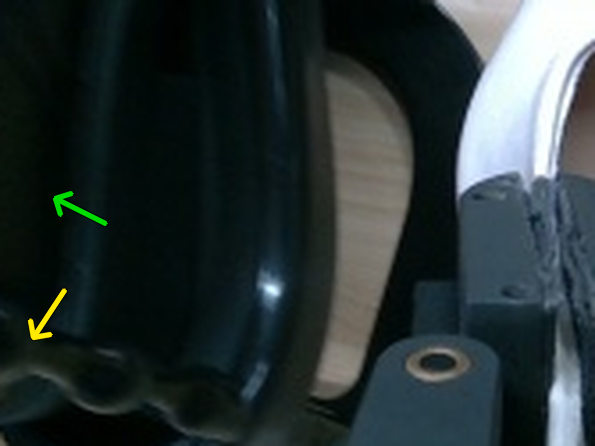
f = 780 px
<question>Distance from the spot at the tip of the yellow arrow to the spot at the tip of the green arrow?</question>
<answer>4.3 centimetres</answer>
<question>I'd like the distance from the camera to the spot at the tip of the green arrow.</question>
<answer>18.7 centimetres</answer>
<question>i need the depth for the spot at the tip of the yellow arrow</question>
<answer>15.3 centimetres</answer>
